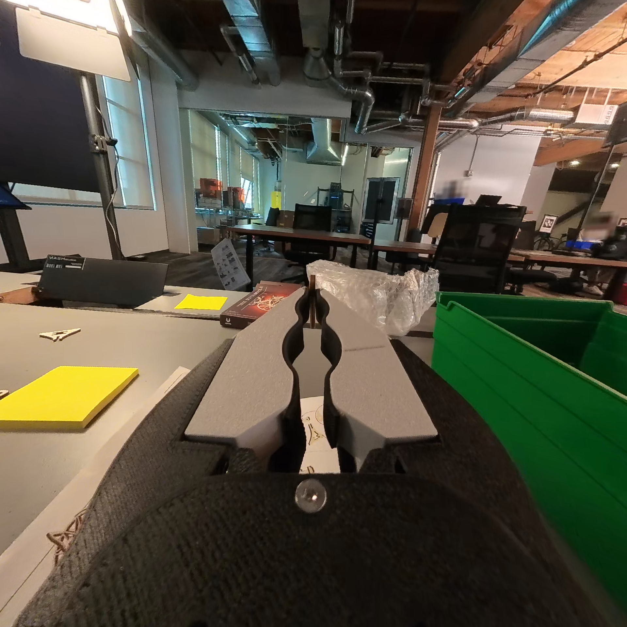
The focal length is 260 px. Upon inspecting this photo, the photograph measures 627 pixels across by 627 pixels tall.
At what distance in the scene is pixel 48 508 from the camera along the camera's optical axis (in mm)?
153

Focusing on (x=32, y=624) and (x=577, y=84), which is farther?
(x=577, y=84)

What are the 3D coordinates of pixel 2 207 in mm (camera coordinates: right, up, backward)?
(-1449, 492, -1225)

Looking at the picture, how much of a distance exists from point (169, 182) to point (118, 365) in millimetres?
5599

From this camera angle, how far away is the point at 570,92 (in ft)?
14.039

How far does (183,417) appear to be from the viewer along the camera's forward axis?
0.069 meters

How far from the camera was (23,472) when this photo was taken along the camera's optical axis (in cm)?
17.2

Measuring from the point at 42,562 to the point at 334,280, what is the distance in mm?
340

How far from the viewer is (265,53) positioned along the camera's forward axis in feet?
11.044

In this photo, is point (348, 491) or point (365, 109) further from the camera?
point (365, 109)

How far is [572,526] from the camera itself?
0.152 meters

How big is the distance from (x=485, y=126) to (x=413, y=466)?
6.760 meters

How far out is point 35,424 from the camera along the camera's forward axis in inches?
8.02

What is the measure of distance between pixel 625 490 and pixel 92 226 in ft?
14.856

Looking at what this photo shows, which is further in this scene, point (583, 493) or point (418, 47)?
point (418, 47)

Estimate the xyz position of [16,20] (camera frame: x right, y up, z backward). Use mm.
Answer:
(-550, 543, -488)

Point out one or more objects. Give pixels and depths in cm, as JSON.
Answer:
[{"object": "green bin", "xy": [529, 359], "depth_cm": 17.3}]

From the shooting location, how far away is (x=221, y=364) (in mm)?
86
